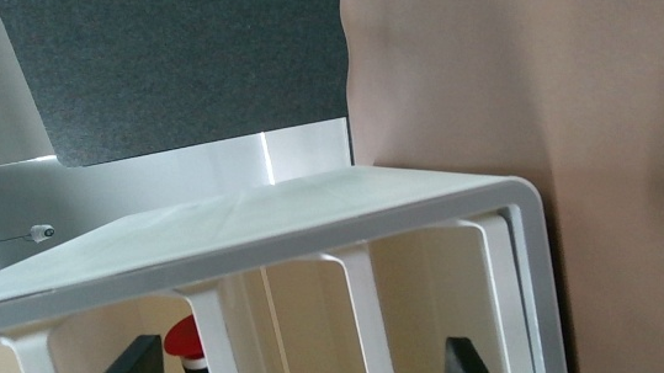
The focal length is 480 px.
- If a robot used the drawer fronts seen at x=430, y=312's position as its estimate of where the red-capped switch seen at x=185, y=341 is, which way would that estimate be off in the image, left or right?
- Right.
- Would the NumPy slice img[:, img.shape[1] // 2:] include the red-capped switch seen at x=185, y=341?
- No.
